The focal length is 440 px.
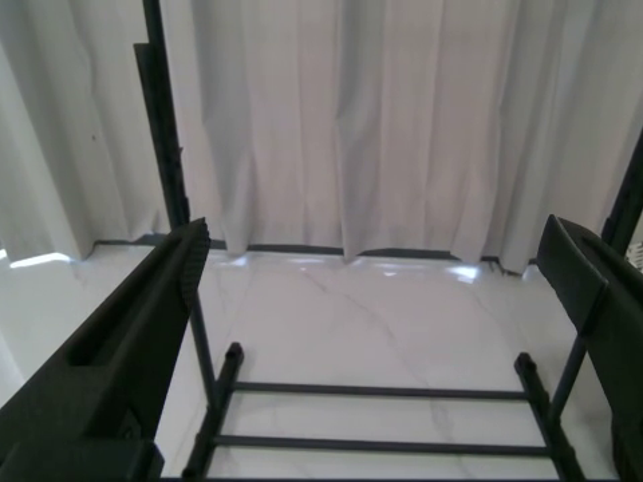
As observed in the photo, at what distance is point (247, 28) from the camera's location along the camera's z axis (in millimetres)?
1233

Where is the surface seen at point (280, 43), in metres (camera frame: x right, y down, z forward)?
(-0.115, -0.567, 1.245)

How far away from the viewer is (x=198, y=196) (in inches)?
58.13

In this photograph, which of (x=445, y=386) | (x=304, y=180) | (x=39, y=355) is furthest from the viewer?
(x=304, y=180)

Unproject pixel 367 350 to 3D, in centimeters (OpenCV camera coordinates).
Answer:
(12.5, 29.0, 114.3)

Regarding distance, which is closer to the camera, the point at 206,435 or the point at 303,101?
the point at 206,435

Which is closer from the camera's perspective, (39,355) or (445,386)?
(445,386)

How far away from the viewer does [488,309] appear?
128.0 centimetres

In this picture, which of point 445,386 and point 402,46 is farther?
point 402,46

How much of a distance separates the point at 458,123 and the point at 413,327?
0.637m

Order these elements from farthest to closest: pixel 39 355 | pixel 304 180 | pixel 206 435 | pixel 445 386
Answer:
1. pixel 304 180
2. pixel 39 355
3. pixel 445 386
4. pixel 206 435

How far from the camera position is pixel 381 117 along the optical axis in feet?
4.392

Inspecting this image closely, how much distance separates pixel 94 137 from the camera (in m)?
1.404

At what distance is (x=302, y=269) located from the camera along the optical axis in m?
1.472

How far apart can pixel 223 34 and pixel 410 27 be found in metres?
0.528

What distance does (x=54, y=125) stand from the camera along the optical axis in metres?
1.356

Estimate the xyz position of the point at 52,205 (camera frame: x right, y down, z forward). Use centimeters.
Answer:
(-86.7, -11.5, 142.9)

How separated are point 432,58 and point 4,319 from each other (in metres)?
1.428

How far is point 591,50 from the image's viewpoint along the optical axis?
111.4 centimetres

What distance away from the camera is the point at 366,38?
122.2 cm

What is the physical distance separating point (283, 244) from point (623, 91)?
3.733 feet

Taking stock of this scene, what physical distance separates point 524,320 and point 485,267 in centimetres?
27.9

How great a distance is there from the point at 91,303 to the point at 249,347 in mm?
525
